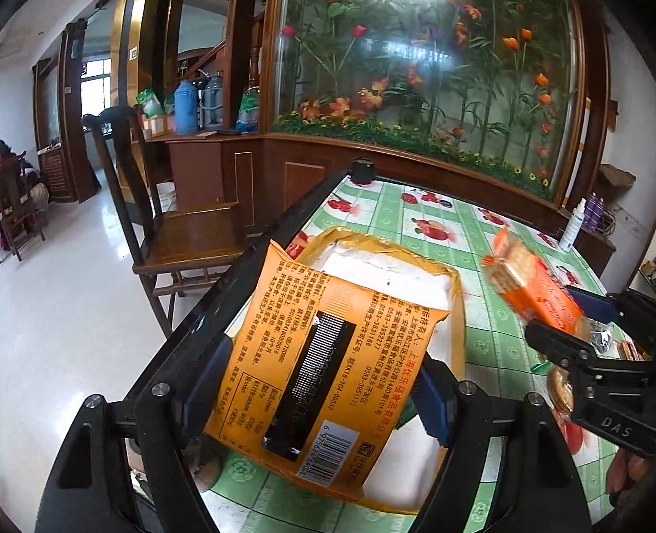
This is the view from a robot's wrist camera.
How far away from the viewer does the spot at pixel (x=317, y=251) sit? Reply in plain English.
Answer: From where the picture was taken, the spot at pixel (x=317, y=251) is about 31.2 cm away.
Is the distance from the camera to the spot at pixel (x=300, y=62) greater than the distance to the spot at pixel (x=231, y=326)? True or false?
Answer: true
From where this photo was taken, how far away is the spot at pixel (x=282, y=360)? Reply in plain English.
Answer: The camera is separated from the spot at pixel (x=282, y=360) by 8.8 cm.
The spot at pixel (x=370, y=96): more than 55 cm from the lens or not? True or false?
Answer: true
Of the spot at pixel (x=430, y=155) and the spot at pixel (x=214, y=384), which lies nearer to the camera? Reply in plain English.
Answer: Of the spot at pixel (x=430, y=155) and the spot at pixel (x=214, y=384), the camera is closer to the spot at pixel (x=214, y=384).
